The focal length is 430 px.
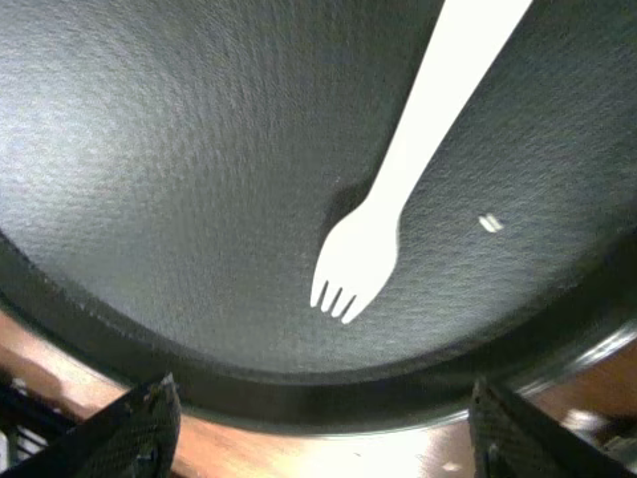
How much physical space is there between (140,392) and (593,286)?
0.143 m

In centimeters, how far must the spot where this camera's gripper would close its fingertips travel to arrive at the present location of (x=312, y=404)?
11.9

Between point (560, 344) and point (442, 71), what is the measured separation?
3.94 inches

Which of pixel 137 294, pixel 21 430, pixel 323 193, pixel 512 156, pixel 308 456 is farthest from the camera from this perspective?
pixel 21 430

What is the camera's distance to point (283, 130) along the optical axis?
158 millimetres

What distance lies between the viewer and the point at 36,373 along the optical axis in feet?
0.956

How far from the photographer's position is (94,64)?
16.7cm

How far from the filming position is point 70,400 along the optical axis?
0.966 feet

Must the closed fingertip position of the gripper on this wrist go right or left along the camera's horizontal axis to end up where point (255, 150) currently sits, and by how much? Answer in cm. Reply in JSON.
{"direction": "left", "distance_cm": 2.4}

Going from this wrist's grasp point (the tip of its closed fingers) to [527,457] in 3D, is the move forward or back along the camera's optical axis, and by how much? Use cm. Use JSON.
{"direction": "back", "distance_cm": 2.6}

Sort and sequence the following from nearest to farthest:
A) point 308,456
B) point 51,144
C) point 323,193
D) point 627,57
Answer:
point 627,57, point 323,193, point 51,144, point 308,456

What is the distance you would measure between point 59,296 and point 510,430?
23.0 centimetres

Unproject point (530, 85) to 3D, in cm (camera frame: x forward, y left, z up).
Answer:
(12.8, -6.3, 4.6)

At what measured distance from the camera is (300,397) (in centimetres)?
20.9

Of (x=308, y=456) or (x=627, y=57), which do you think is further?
(x=308, y=456)

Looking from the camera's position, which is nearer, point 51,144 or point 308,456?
point 51,144

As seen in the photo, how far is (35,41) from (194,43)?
7.2cm

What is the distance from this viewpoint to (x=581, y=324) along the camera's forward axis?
0.143m

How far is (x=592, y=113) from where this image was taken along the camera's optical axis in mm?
126

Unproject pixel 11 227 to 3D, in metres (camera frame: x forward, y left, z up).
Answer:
(0.226, 0.163, 0.006)

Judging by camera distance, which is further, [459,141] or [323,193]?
[323,193]

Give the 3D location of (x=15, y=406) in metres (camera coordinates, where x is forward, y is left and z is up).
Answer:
(0.300, 0.214, -0.118)

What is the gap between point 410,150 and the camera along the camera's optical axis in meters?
0.147

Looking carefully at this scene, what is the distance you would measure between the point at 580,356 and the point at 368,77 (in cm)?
11.6

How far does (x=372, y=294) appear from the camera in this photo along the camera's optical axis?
0.179m

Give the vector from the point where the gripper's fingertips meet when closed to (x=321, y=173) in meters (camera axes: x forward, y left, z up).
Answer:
(0.066, -0.002, 0.059)

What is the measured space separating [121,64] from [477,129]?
0.436 ft
